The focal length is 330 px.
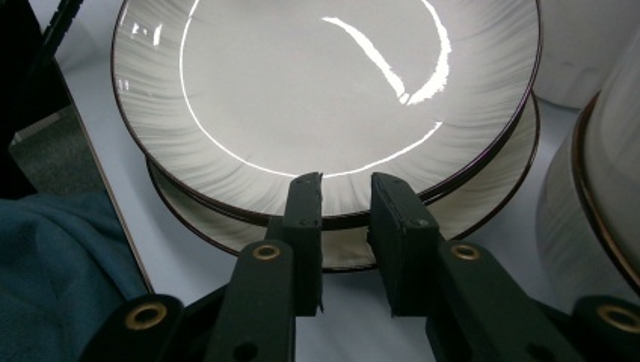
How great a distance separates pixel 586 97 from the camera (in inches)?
6.55

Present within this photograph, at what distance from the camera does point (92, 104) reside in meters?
0.227

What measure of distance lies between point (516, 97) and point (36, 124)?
5.129 ft

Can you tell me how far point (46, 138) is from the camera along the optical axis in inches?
47.19

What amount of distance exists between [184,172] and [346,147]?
7.3cm

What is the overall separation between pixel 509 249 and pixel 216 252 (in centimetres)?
12.8

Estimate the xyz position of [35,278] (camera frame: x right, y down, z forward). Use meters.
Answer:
(-0.146, 0.050, 0.168)

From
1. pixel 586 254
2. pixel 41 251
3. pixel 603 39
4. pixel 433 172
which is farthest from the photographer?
pixel 41 251

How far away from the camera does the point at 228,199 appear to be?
0.124 metres

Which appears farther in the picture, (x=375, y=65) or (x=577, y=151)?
(x=375, y=65)

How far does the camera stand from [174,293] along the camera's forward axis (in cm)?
14.3

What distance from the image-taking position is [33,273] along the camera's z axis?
0.557 feet

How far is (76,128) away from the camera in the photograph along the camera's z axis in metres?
1.210

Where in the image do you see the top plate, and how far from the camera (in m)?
(317,83), 0.177 m

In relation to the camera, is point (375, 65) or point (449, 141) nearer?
point (449, 141)

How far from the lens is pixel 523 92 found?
0.386 feet

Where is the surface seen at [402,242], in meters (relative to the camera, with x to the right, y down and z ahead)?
(0.018, 0.013, 0.071)

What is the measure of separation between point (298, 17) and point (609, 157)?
166 millimetres
